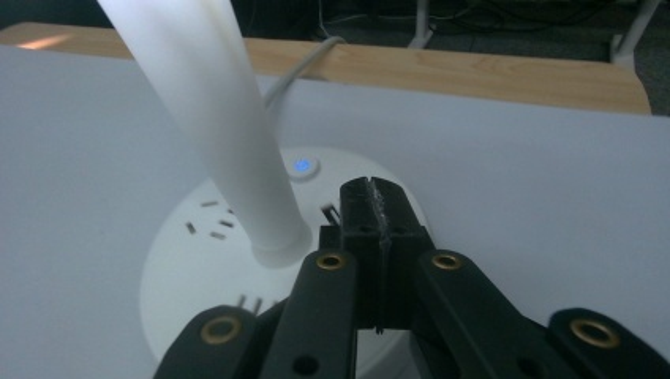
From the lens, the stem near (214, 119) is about 8 cm away.
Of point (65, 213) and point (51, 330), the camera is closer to point (51, 330).
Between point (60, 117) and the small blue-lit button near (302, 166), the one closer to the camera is the small blue-lit button near (302, 166).
